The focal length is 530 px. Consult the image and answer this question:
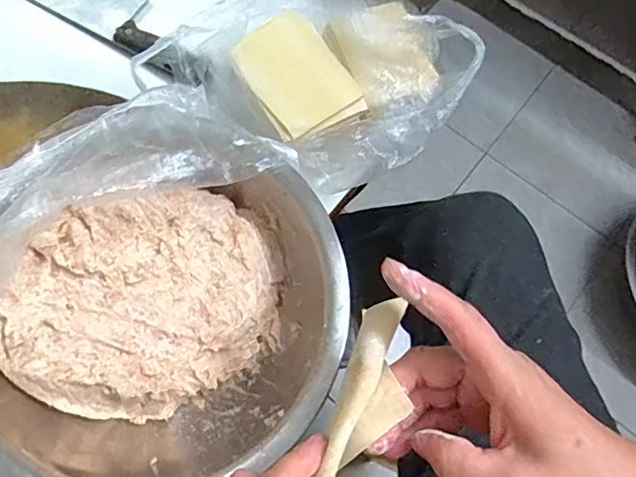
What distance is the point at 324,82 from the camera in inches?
18.37

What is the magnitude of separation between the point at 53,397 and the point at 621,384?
106.2 cm

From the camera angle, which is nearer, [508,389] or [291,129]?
[508,389]

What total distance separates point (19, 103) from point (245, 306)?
0.297m

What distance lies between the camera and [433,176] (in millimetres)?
1169

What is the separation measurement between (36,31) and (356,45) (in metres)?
0.345

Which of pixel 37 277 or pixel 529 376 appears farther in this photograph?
pixel 37 277

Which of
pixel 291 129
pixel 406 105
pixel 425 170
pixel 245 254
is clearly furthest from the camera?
pixel 425 170

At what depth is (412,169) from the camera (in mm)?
1159

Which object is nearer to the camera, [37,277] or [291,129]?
[37,277]

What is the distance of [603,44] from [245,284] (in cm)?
144.2

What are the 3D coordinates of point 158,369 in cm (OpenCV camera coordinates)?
(-11.1, 9.0, 35.8)

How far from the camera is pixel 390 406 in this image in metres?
0.285

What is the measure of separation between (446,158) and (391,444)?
97.1cm

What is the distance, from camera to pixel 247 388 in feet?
1.318

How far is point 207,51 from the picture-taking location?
0.477 meters

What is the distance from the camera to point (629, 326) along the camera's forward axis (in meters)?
1.052

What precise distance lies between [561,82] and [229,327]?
4.052 feet

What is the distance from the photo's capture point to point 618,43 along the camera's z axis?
1.437m

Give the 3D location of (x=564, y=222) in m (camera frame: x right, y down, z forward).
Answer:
(0.512, -0.034, 1.184)

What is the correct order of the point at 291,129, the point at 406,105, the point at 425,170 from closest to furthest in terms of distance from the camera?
the point at 291,129 → the point at 406,105 → the point at 425,170

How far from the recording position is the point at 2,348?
333 millimetres

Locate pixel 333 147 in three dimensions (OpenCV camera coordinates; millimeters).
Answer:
(12, -78, 460)
